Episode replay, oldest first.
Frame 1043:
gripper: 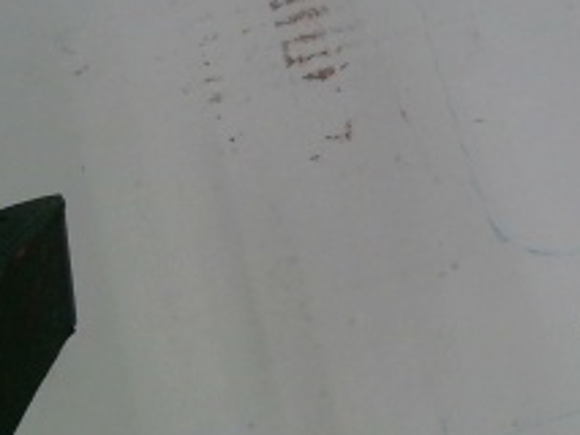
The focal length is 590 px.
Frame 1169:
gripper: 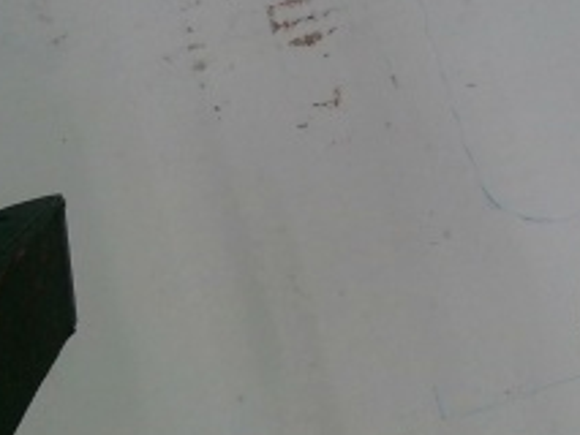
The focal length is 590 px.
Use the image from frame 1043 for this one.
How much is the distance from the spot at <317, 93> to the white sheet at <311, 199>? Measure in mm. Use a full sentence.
The white sheet at <311, 199> lies at a distance from the spot at <317, 93> of about 55 millimeters.
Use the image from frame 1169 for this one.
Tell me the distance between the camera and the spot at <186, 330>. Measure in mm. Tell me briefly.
The spot at <186, 330> is at a depth of 266 millimeters.
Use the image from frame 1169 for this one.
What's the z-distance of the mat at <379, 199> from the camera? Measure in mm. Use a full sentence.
The distance between the lens and the mat at <379, 199> is 283 millimeters.
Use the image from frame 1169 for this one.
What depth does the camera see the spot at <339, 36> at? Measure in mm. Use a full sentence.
The camera is separated from the spot at <339, 36> by 292 millimeters.
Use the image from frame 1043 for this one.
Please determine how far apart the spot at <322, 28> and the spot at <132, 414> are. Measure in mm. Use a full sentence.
The Euclidean distance from the spot at <322, 28> to the spot at <132, 414> measures 209 millimeters.
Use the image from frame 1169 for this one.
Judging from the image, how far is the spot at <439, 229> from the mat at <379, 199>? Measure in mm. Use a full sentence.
The estimated distance from the mat at <379, 199> to the spot at <439, 229> is 32 millimeters.
